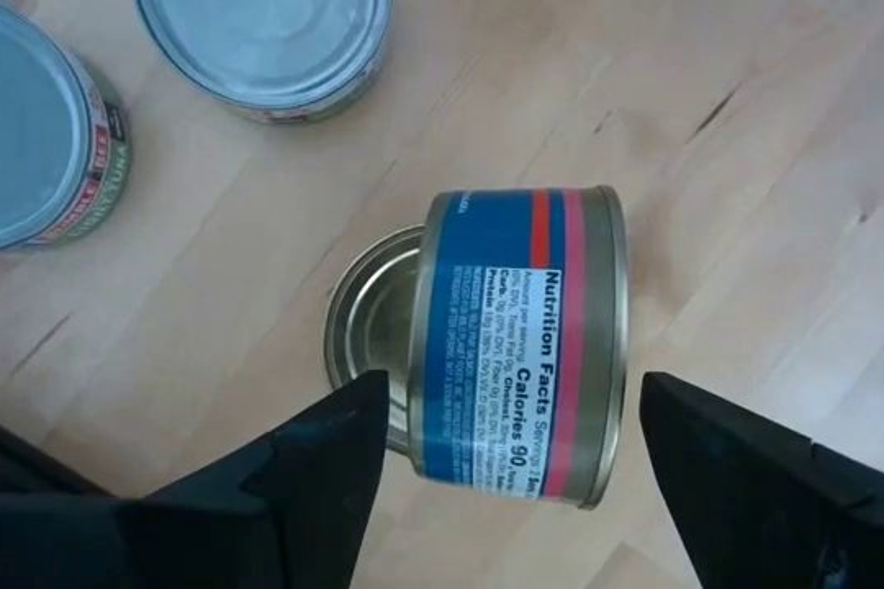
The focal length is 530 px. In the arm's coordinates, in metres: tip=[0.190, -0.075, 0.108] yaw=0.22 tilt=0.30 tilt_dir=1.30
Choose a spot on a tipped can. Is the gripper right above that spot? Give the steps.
Tipped can: pixel (521, 342)
Where the gripper would land: (500, 391)
Offset right in the image ≈ 0.004 m
Offset up in the image ≈ 0.010 m
Image right, in the arm's axes = (cos(yaw), sin(yaw)) = (cos(0.22), sin(0.22)) = (0.976, 0.218)
Image up, in the arm's axes = (-sin(yaw), cos(yaw)) = (-0.218, 0.976)
Move = offset right × image right + offset up × image up = 0.004 × (0.976, 0.218) + 0.010 × (-0.218, 0.976) = (0.002, 0.011) m
New position = tip + move = (0.190, -0.075) + (0.002, 0.011) = (0.192, -0.064) m
Distance to move = √(0.002² + 0.011²) = 0.011 m
Lined up (within 0.02 m)? 0.011 < 0.02, so yes
